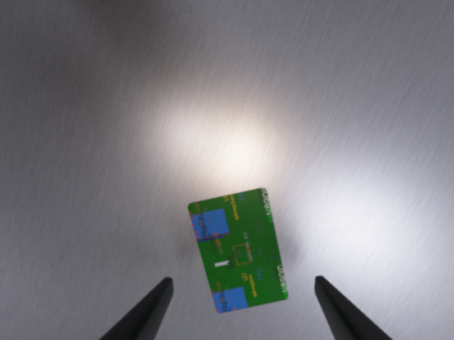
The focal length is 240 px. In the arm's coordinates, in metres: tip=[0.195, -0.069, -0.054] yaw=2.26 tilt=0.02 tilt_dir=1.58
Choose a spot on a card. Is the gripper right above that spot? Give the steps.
Card: at (239, 249)
Spot straight below the gripper: (243, 268)
Gap right in the image ≈ -0.002 m
Gap up in the image ≈ 0.015 m
Image right, in the arm's axes = (cos(yaw), sin(yaw)) = (cos(2.26), sin(2.26)) = (-0.636, 0.772)
Image up, in the arm's axes = (-sin(yaw), cos(yaw)) = (-0.772, -0.636)
Move = gap right * image right + gap up * image up = -0.002 * (-0.636, 0.772) + 0.015 * (-0.772, -0.636) = (-0.010, -0.011) m
Target = tip + move = (0.195, -0.069) + (-0.010, -0.011) = (0.185, -0.080) m
Length of the move = sqrt((-0.010)^2 + (-0.011)^2) = 0.015 m
Lined up (within 0.02 m)? 0.015 < 0.02, so yes
